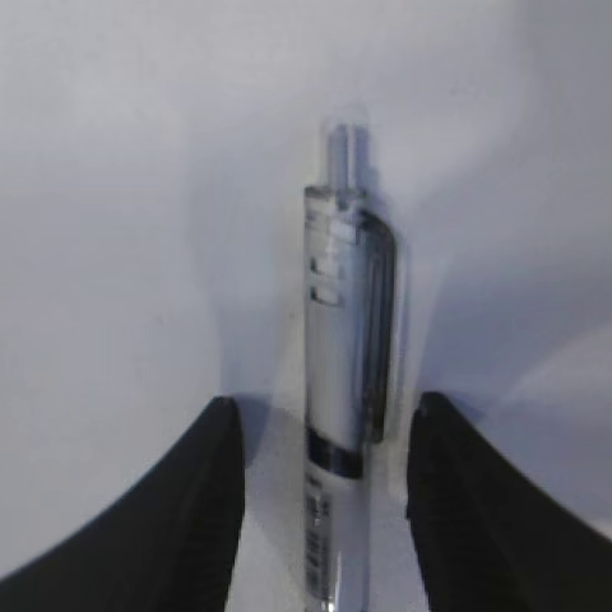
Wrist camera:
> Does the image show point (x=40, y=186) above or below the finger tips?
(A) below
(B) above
(B)
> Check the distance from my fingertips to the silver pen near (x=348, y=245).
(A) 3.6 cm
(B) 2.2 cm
(A)
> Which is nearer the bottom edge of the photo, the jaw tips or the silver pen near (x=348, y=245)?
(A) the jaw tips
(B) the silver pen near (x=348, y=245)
(A)
